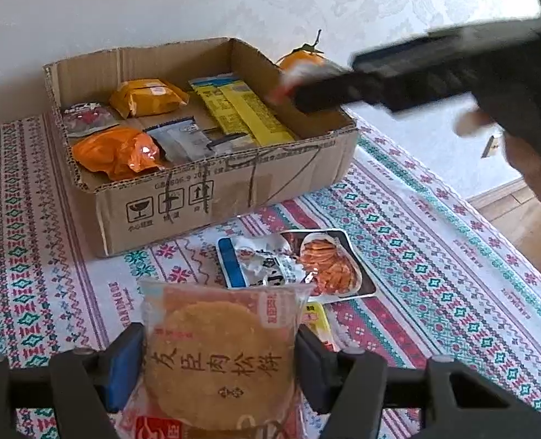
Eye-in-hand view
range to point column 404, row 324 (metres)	0.299
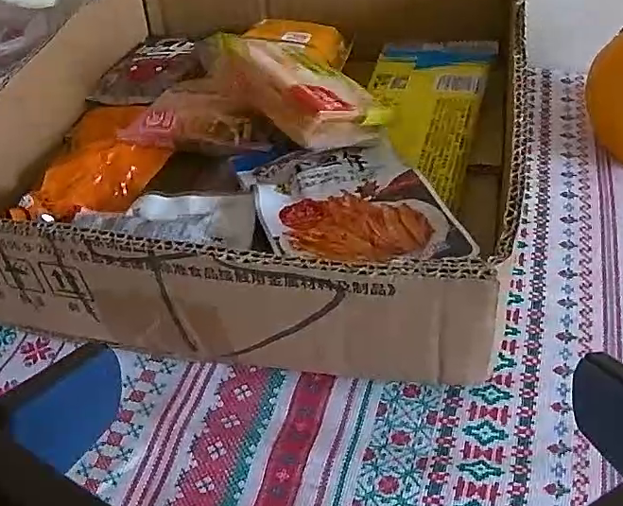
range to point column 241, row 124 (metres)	0.335
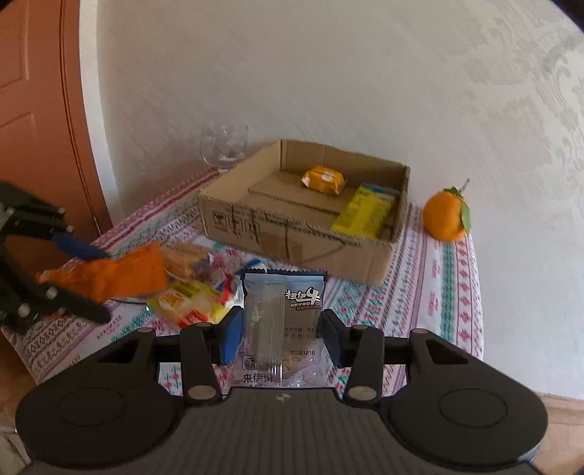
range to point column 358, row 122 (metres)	0.444
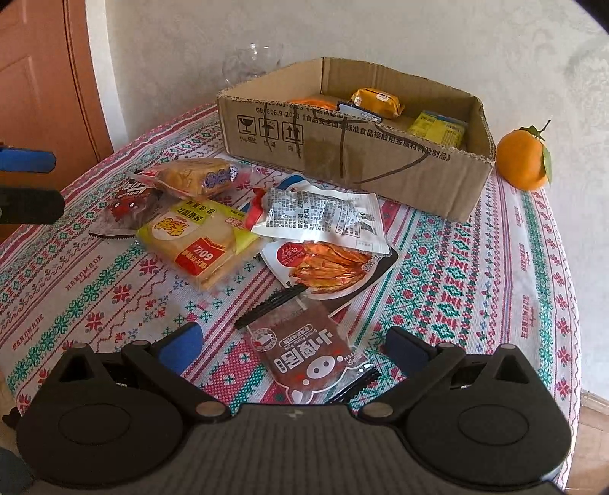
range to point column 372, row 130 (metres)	0.189
